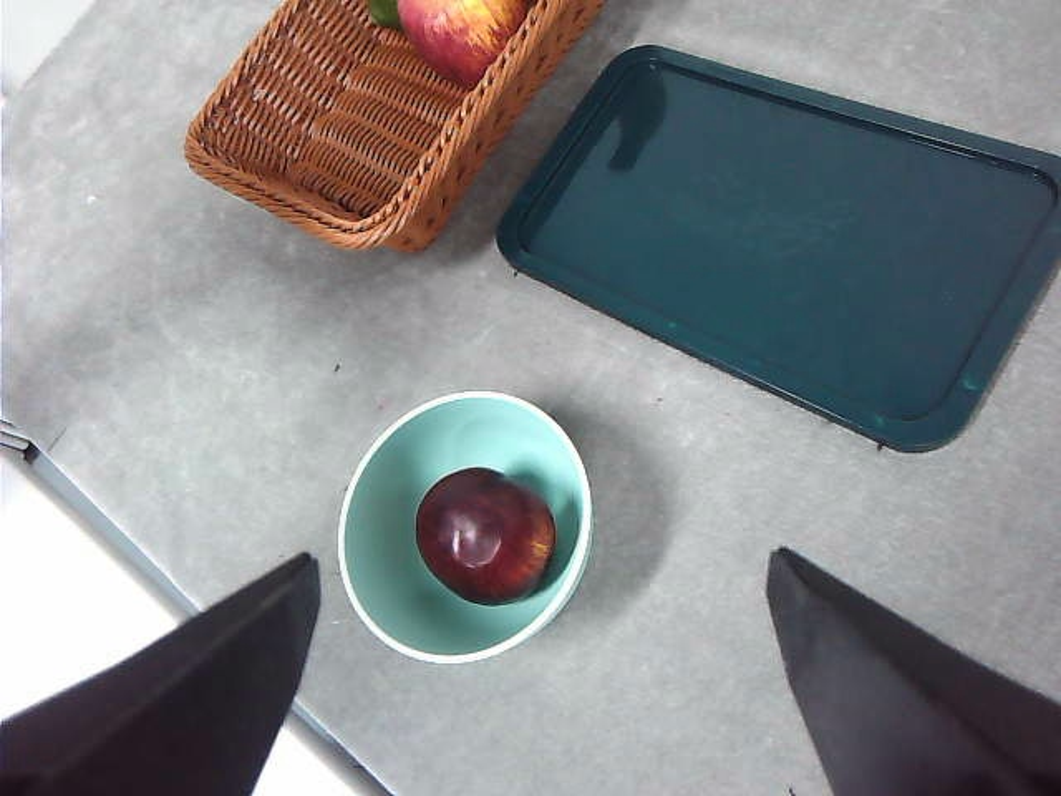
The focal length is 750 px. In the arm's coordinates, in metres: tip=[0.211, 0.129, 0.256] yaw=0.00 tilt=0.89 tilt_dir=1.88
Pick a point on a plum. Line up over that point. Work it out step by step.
Plum: pixel (484, 533)
Where the gripper would land: (729, 696)
Gap right in the picture ~ -0.090 m
Gap up in the picture ~ 0.062 m
Picture right, in the arm's axes = (cos(yaw), sin(yaw)) = (cos(0.00), sin(0.00)) = (1.000, 0.000)
Picture up, in the arm's axes = (-sin(yaw), cos(yaw)) = (0.000, 1.000)
Move = gap right * picture right + gap up * picture up = -0.090 * (1.000, 0.000) + 0.062 * (0.000, 1.000) = (-0.090, 0.062) m
Target = tip + move = (0.211, 0.129) + (-0.090, 0.062) = (0.121, 0.191) m
Distance to move = sqrt((-0.090)**2 + 0.062**2) = 0.109 m
Already lined up (within 0.02 m)? 0.109 >= 0.02, so no
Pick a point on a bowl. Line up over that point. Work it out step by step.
Bowl: pixel (382, 599)
Where the gripper would land: (729, 696)
Gap right in the picture ~ -0.151 m
Gap up in the picture ~ 0.041 m
Picture right, in the arm's axes = (cos(yaw), sin(yaw)) = (cos(0.00), sin(0.00)) = (1.000, 0.000)
Picture up, in the arm's axes = (-sin(yaw), cos(yaw)) = (0.000, 1.000)
Move = gap right * picture right + gap up * picture up = -0.151 * (1.000, 0.000) + 0.041 * (0.000, 1.000) = (-0.151, 0.041) m
Target = tip + move = (0.211, 0.129) + (-0.151, 0.041) = (0.060, 0.170) m
Distance to move = sqrt((-0.151)**2 + 0.041**2) = 0.156 m
Already lined up (within 0.02 m)? 0.156 >= 0.02, so no
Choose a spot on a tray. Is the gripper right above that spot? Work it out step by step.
Tray: pixel (796, 249)
Where the gripper would land: (729, 696)
Gap right in the picture ~ 0.057 m
Gap up in the picture ~ 0.210 m
Picture right, in the arm's axes = (cos(yaw), sin(yaw)) = (cos(0.00), sin(0.00)) = (1.000, 0.000)
Picture up, in the arm's axes = (-sin(yaw), cos(yaw)) = (0.000, 1.000)
Move = gap right * picture right + gap up * picture up = 0.057 * (1.000, 0.000) + 0.210 * (0.000, 1.000) = (0.057, 0.210) m
Target = tip + move = (0.211, 0.129) + (0.057, 0.210) = (0.268, 0.339) m
Distance to move = sqrt(0.057**2 + 0.210**2) = 0.218 m
Lined up (within 0.02 m)? 0.218 >= 0.02, so no
